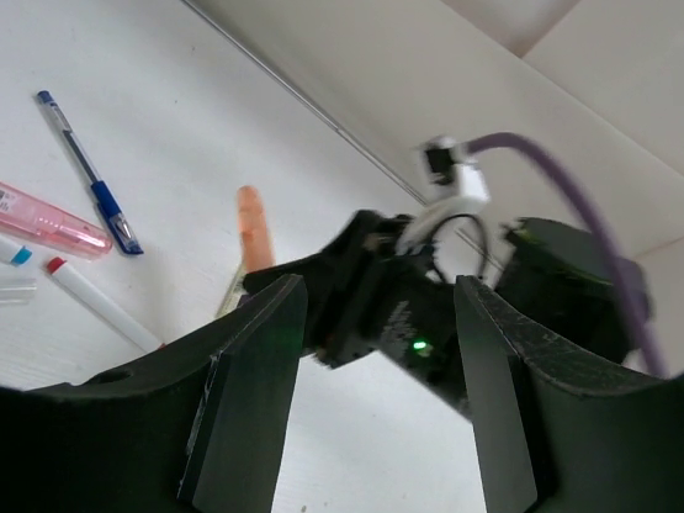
Prompt: Is the translucent pink pen at 31,218 positioned to the left or right of the gripper in this frame?
Response: left

Prompt: Quick check: fingertips to the blue pen at 116,221, along the approach axis, how far in inches? A rough figure will do.
Response: 6

Prompt: From the fingertips, how far forward (along the gripper axis) is the teal-capped white marker in inches? A rough figure will do.
Response: 4

Prompt: quick check: the blue pen at 116,221 left or right of the tool tip
Response: left

